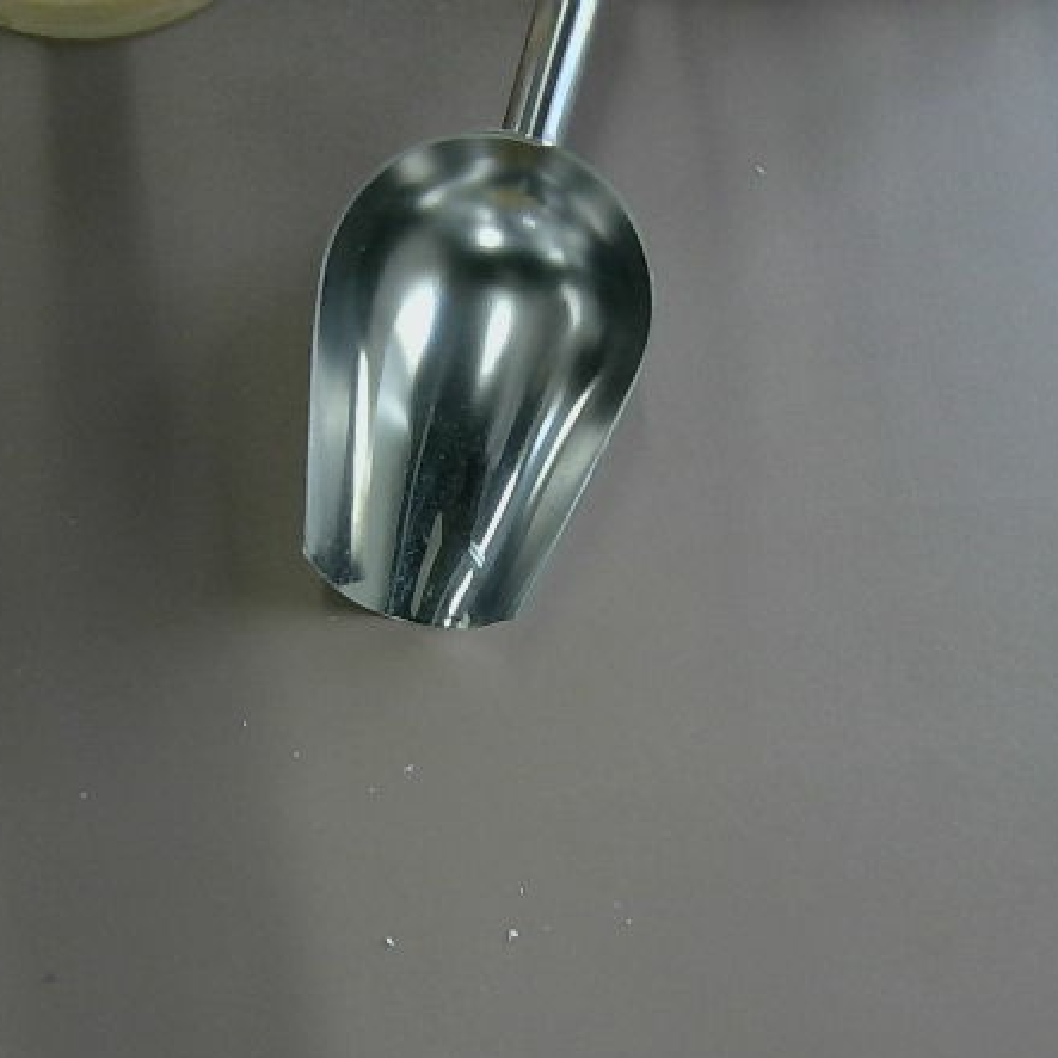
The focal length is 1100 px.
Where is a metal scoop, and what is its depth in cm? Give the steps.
Location: (481, 321)
Opposite edges: (317, 298), (648, 324)
Size in the image = √((648 - 317)² + (324 - 298)²) = 332 px
Actual size ≈ 9.6 cm
Depth = focal length × actual size / size in the image = 1100 × 9.6 / 332 = 31.8 cm
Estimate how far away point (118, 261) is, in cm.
34.9
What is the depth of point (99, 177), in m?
0.349
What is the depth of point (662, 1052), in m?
0.358
